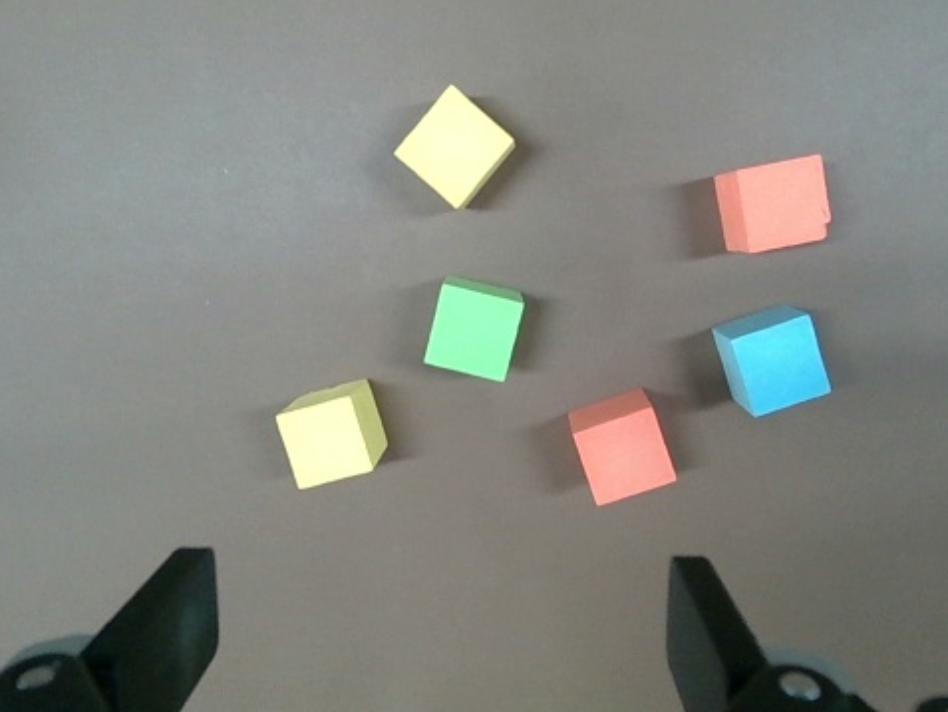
Shifting the green block seen at x=477, y=329 which way, left or right in the camera view, would widen the horizontal gap between it and the light blue block seen at x=772, y=362? left
If the light blue block seen at x=772, y=362 tows the green block seen at x=477, y=329 behind it, which way is the pair heading in the image, left or right? right
